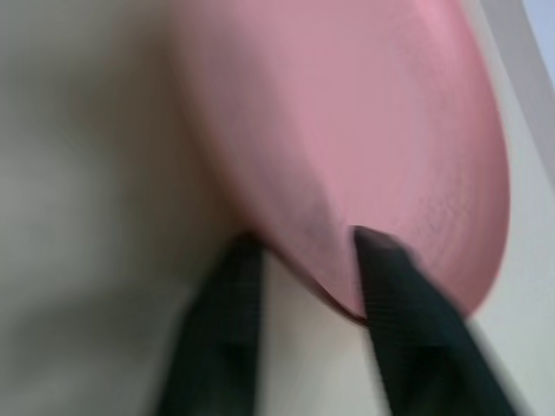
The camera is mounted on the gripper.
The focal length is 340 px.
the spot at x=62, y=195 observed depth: 0.072 m
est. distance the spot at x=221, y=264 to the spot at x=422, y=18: 0.182 m
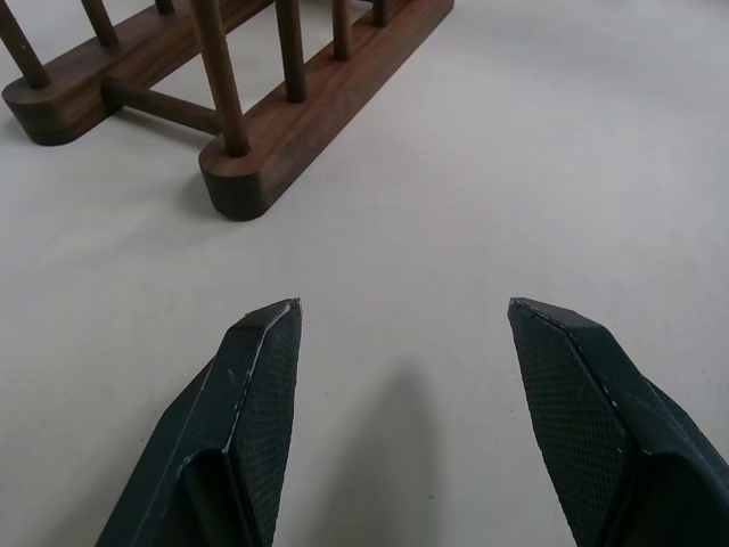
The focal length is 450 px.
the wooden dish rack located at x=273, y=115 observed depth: 0.171 m
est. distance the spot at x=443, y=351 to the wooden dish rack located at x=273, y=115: 0.109 m
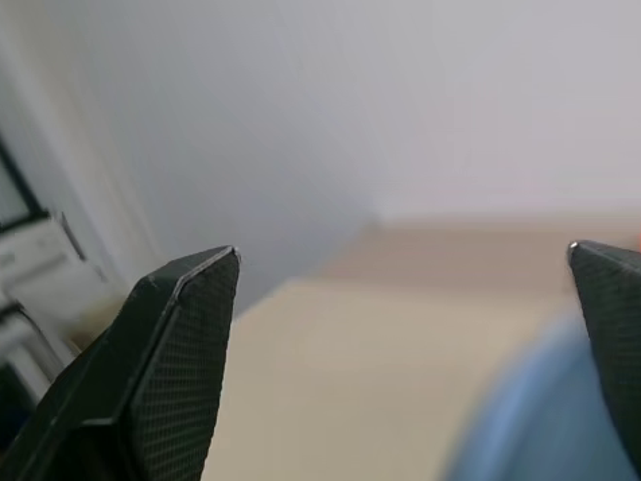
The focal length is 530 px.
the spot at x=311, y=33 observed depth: 0.790 m
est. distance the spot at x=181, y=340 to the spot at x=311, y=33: 0.787 m
